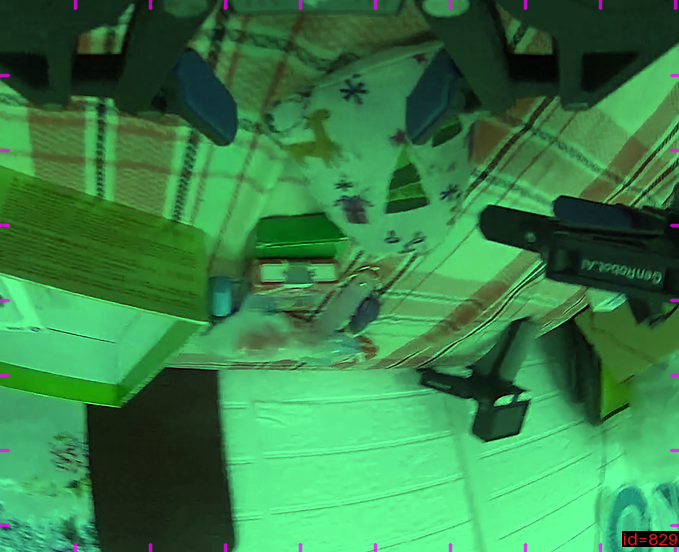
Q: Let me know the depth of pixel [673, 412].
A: About 23.7 inches
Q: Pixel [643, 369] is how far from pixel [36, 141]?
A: About 33.9 inches
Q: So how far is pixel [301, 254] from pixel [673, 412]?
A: About 29.8 inches
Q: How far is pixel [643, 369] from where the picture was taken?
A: About 24.8 inches
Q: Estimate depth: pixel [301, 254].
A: About 11.4 inches
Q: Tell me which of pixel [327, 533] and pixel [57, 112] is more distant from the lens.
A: Pixel [327, 533]
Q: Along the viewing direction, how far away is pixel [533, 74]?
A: About 3.1 inches
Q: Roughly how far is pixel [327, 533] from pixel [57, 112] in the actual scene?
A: About 21.7 inches
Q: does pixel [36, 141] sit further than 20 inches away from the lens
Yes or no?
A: No
